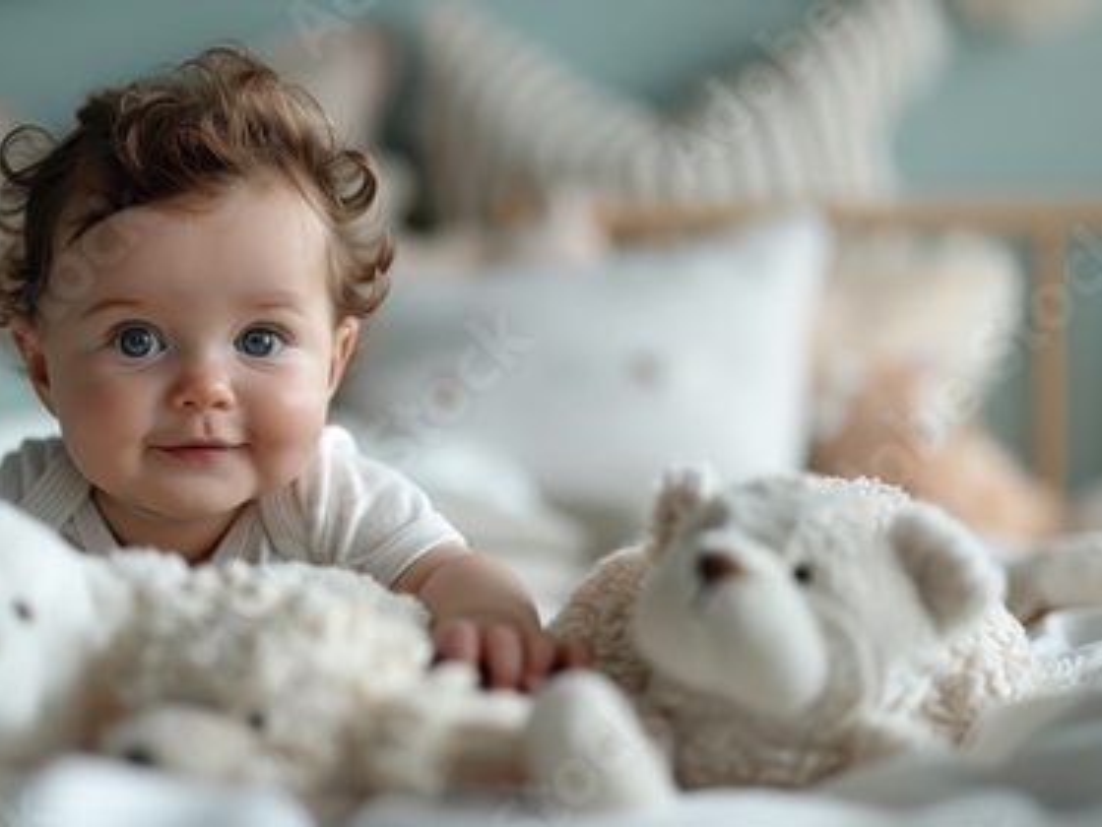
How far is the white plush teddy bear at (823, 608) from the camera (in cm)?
69.6
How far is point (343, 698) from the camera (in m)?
0.645
